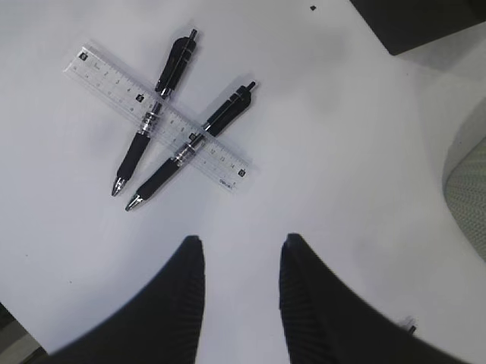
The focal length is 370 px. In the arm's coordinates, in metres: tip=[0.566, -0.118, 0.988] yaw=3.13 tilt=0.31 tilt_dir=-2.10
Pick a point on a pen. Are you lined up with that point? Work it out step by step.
Pen: at (238, 101)
Where the gripper would land: (200, 161)
Error right in the image ≈ 0.031 m
Error up in the image ≈ 0.048 m
Image right, in the arm's axes = (cos(yaw), sin(yaw)) = (cos(3.13), sin(3.13)) = (-1.000, 0.012)
Image up, in the arm's axes = (-sin(yaw), cos(yaw)) = (-0.012, -1.000)
Move = error right × image right + error up × image up = 0.031 × (-1.000, 0.012) + 0.048 × (-0.012, -1.000) = (-0.032, -0.048) m
Goal = tip + move = (0.566, -0.118) + (-0.032, -0.048) = (0.534, -0.166) m
Distance to move = √((-0.032)² + (-0.048)²) = 0.058 m
Lined up (within 0.02 m)? 0.058 ≥ 0.02, so no
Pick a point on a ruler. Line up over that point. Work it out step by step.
Ruler: at (95, 68)
Where the gripper would land: (200, 161)
Error right in the image ≈ -0.080 m
Error up in the image ≈ 0.074 m
Image right, in the arm's axes = (cos(yaw), sin(yaw)) = (cos(3.13), sin(3.13)) = (-1.000, 0.012)
Image up, in the arm's axes = (-sin(yaw), cos(yaw)) = (-0.012, -1.000)
Move = error right × image right + error up × image up = -0.080 × (-1.000, 0.012) + 0.074 × (-0.012, -1.000) = (0.079, -0.075) m
Goal = tip + move = (0.566, -0.118) + (0.079, -0.075) = (0.645, -0.193) m
Distance to move = √(0.079² + (-0.075)²) = 0.109 m
Lined up to begin with (within 0.02 m)? 0.109 ≥ 0.02, so no
